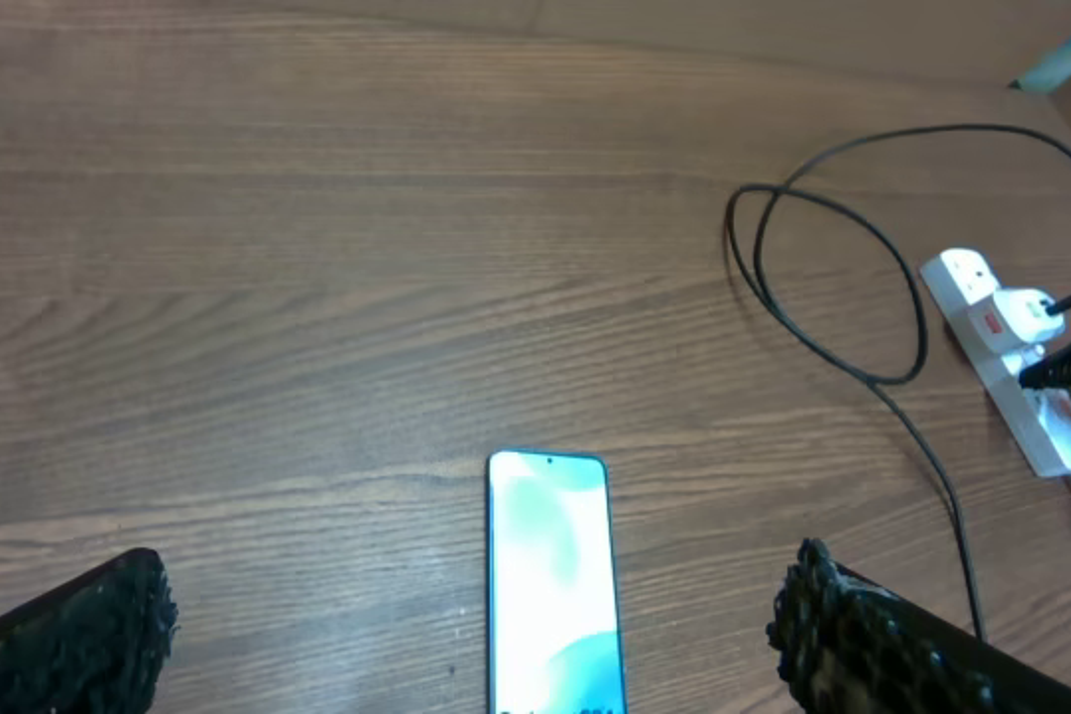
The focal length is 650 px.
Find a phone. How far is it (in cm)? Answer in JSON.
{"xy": [558, 675], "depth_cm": 34.1}
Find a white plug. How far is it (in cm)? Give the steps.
Position in the image: (1012, 320)
Opposite edges: (979, 333), (1052, 302)
Size in pixels = √((1052 - 979)² + (333 - 302)²) = 79 px
True size ≈ 6.2 cm
Distance from the camera = focal length · true size / size in pixels = 650 · 6.2 / 79 = 51.0 cm
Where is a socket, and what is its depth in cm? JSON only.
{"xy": [1056, 439], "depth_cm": 51.4}
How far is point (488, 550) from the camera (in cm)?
36.2
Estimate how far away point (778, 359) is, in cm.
49.6
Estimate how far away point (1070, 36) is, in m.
0.752
